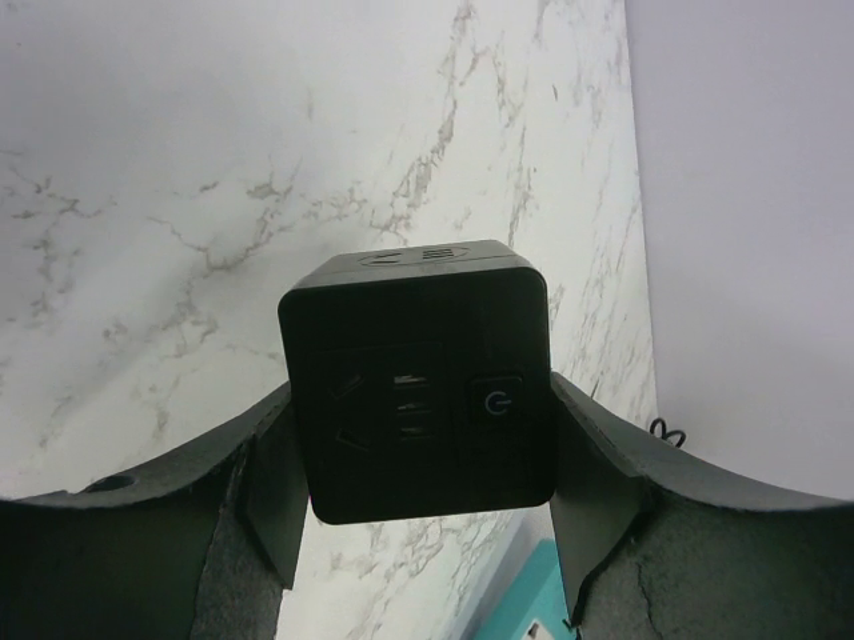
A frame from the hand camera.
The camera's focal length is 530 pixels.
Assuming the fingertips can cover 8.5 centimeters in a straight line, is the black cube plug too far for them to reach? -> no
The teal power strip is the goal: which vertical direction on screen gets the black cube plug there? -> down
As pictured, are the gripper fingers to the right or the left of the teal power strip? -> left
The teal power strip stays put; to reach it, must the black cube plug move farther from the camera or closer to it? -> farther
